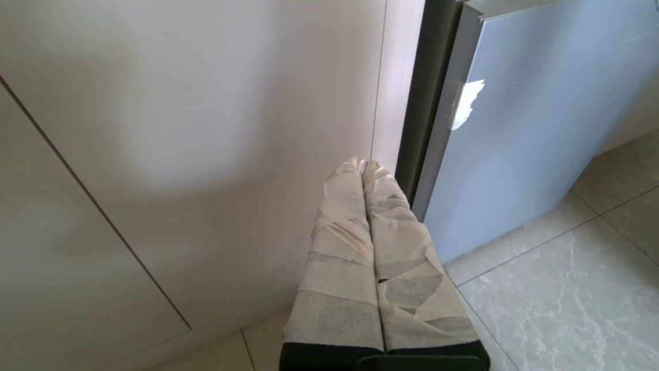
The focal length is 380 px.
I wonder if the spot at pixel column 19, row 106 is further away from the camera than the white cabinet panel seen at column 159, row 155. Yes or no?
No.
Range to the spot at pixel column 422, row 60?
Roughly 65.7 centimetres.
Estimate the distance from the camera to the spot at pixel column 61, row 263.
Roughly 61.4 centimetres.
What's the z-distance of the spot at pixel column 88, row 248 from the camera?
Roughly 61.4 centimetres.
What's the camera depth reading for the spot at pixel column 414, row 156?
Roughly 79.6 centimetres.
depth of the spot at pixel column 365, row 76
Roughly 60.9 centimetres.
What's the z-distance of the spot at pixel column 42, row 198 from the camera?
Roughly 51.5 centimetres.
